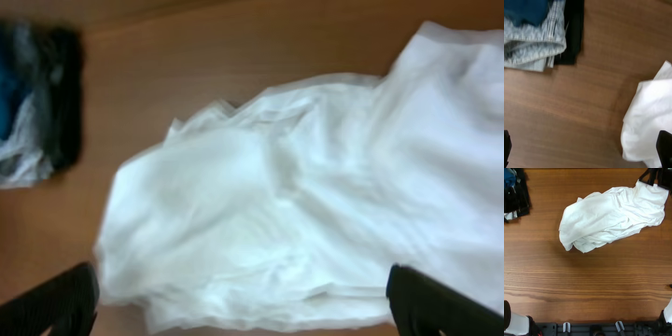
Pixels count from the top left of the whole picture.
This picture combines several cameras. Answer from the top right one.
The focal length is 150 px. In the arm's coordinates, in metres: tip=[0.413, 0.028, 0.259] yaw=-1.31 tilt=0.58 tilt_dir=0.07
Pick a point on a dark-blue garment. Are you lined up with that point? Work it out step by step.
Dark-blue garment: at (515, 7)
Going straight down, the gripper lands at: (569, 111)
Error right in the picture: about -0.105 m
Error up in the picture: about 0.187 m
Picture right, in the arm's axes = (cos(yaw), sin(yaw)) = (cos(-1.31), sin(-1.31)) = (0.258, -0.966)
Picture up, in the arm's axes = (-sin(yaw), cos(yaw)) = (0.966, 0.258)
Move = error right * picture right + error up * picture up = -0.105 * (0.258, -0.966) + 0.187 * (0.966, 0.258) = (0.154, 0.150) m
Target = tip + move = (0.413, 0.028) + (0.154, 0.150) = (0.567, 0.178) m
Distance to move = sqrt(0.154^2 + 0.150^2) = 0.215 m
Lined up (within 0.02 m)? 0.215 >= 0.02, so no
